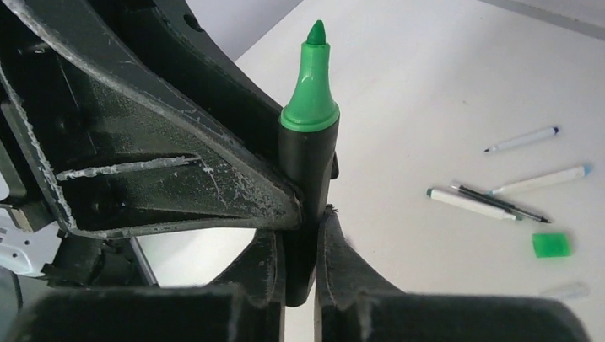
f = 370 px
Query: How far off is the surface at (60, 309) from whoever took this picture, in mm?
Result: Its depth is about 33 millimeters.
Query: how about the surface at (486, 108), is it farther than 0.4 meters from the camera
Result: yes
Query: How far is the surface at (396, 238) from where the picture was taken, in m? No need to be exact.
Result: Estimated at 0.46 meters.
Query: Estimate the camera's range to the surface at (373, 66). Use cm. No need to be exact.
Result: 62 centimeters, roughly.
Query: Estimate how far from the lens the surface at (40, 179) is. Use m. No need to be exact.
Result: I'd say 0.12 meters.
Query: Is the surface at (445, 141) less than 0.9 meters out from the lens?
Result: yes
